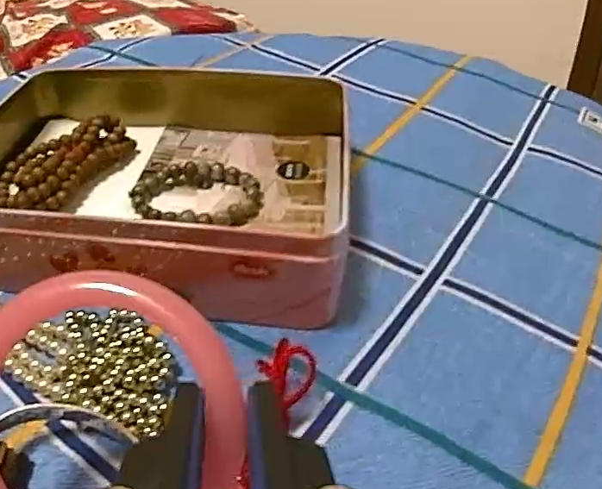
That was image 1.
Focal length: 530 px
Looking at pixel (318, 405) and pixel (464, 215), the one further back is pixel (464, 215).
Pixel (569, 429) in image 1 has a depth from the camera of 0.18 metres.
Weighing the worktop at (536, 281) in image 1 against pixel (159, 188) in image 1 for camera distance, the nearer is the worktop at (536, 281) in image 1.
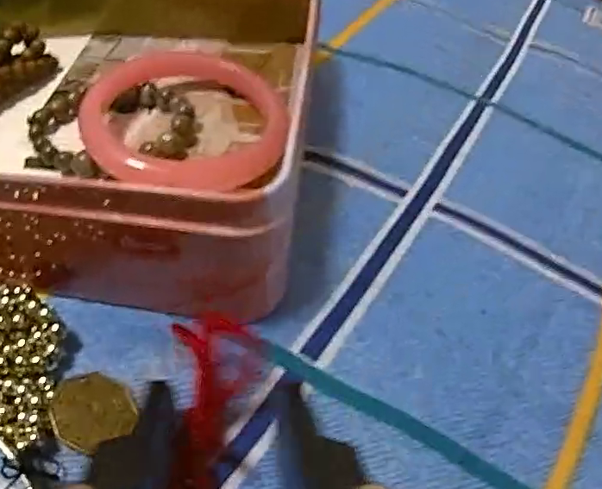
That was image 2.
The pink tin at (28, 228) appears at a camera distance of 0.12 metres.
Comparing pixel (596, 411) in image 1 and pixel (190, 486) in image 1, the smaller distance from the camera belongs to pixel (190, 486) in image 1.
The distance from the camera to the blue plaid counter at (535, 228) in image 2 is 0.18 metres.
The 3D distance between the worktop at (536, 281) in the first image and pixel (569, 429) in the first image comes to 0.08 metres.
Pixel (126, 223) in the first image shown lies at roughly 0.19 metres from the camera.
